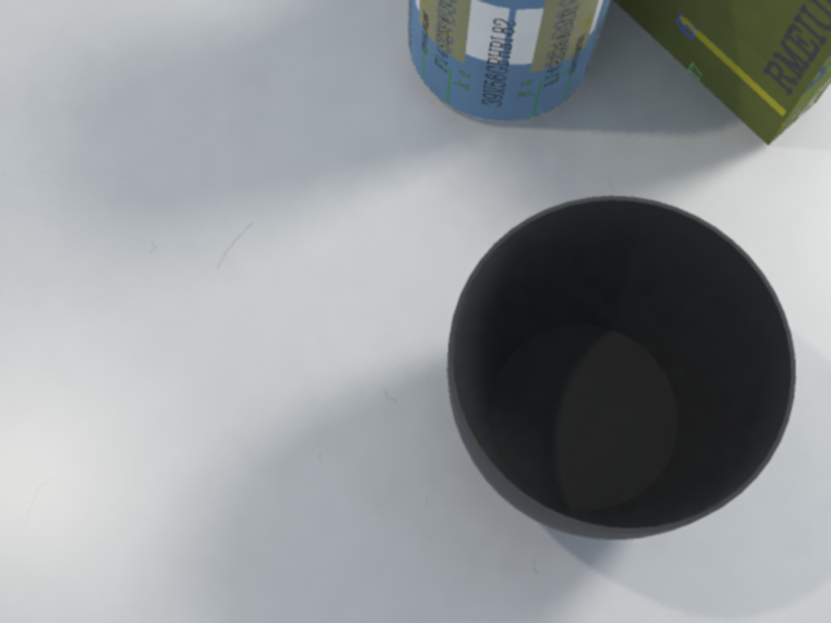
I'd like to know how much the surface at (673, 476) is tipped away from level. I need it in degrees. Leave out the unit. 67
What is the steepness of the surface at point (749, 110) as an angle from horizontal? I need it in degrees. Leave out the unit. 90
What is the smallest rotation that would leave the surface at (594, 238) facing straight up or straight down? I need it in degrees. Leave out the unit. 83
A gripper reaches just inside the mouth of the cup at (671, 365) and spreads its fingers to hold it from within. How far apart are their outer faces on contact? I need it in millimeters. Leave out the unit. 90
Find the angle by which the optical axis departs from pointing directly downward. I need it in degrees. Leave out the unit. 17
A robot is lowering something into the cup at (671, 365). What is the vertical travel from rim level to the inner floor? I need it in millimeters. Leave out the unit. 73
